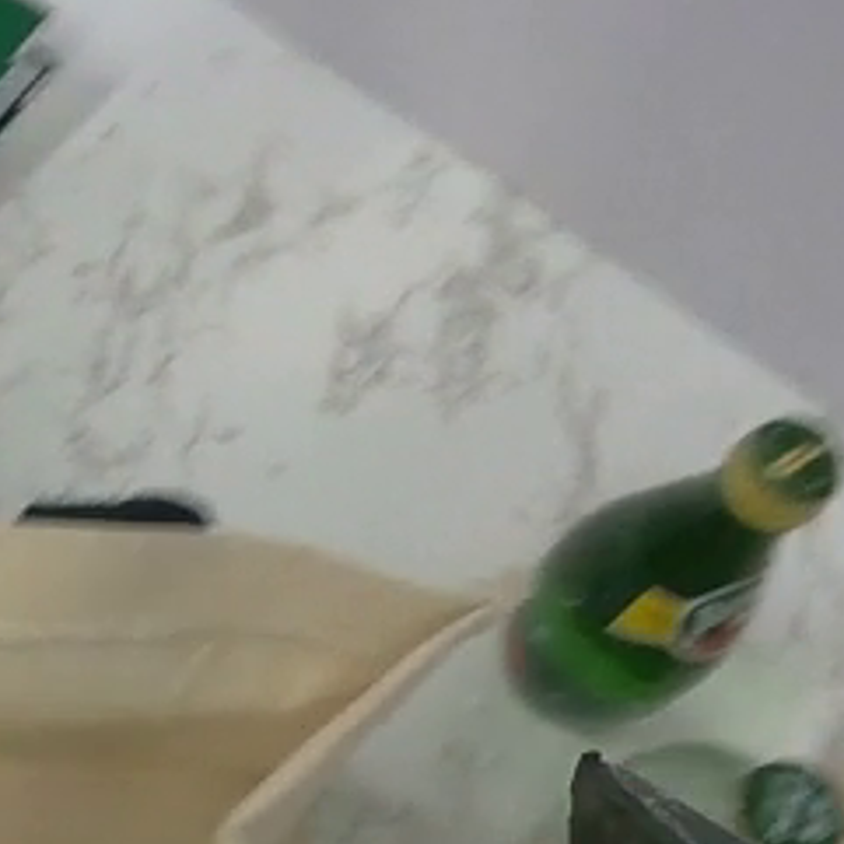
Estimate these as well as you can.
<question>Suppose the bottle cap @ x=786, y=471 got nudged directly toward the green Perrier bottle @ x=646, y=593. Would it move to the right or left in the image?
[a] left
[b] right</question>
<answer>a</answer>
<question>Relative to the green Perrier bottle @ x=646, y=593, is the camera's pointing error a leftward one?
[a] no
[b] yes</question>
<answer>b</answer>
